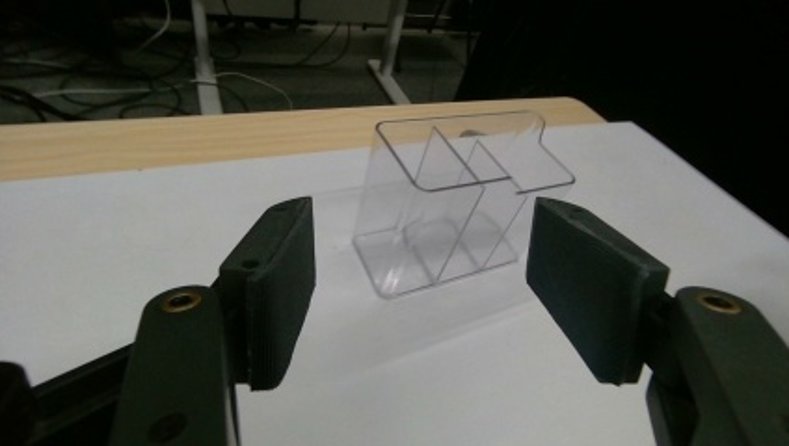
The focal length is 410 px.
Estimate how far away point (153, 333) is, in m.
0.061
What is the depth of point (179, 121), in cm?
38.9
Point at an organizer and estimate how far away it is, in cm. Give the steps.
Pixel: (462, 170)
Opposite edges: (359, 211), (561, 195)
Size in pixels = sqrt((561 - 359)^2 + (211 - 195)^2) = 203 px
Real size ≈ 13.5 cm
Depth = focal length * real size / size in pixels = 410 * 13.5 / 203 = 27.3 cm
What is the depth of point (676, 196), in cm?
44.9
